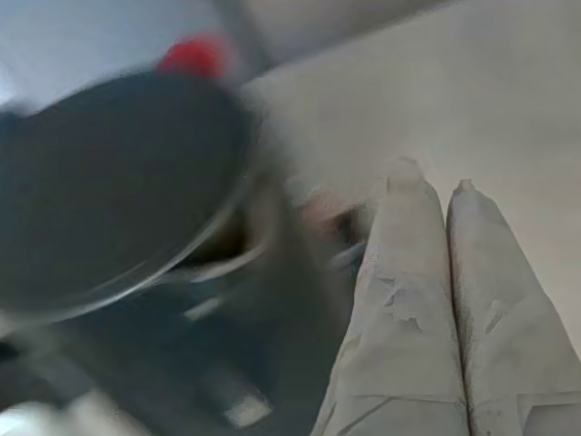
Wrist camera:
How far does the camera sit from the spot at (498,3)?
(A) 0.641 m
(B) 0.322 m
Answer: A
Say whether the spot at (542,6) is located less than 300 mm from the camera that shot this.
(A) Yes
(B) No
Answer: B
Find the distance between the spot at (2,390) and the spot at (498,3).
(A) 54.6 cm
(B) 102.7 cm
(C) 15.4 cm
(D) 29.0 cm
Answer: A
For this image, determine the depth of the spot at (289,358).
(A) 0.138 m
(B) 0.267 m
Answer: B
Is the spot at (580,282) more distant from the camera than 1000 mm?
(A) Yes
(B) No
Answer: B
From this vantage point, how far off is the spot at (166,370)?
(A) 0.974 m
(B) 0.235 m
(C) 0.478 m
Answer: B
